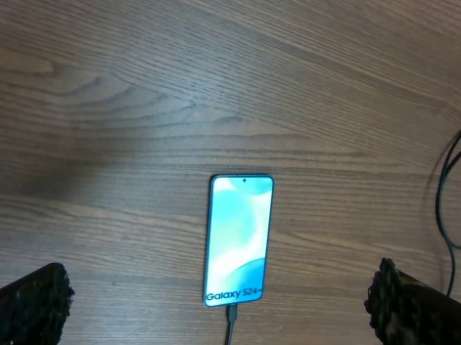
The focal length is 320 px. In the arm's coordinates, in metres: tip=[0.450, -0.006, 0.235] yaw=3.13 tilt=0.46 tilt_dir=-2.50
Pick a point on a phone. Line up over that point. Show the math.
Phone: at (241, 193)
Where the gripper would land: (136, 161)
Error right in the picture ≈ 0.111 m
Error up in the picture ≈ -0.040 m
Picture right, in the arm's axes = (cos(yaw), sin(yaw)) = (cos(3.13), sin(3.13)) = (-1.000, 0.012)
Picture up, in the arm's axes = (-sin(yaw), cos(yaw)) = (-0.012, -1.000)
Move = error right * picture right + error up * picture up = 0.111 * (-1.000, 0.012) + (-0.040) * (-0.012, -1.000) = (-0.111, 0.041) m
New position = tip + move = (0.450, -0.006) + (-0.111, 0.041) = (0.339, 0.035) m
Length of the move = sqrt((-0.111)^2 + 0.041^2) = 0.118 m
Lined up already (within 0.02 m)? 0.118 >= 0.02, so no
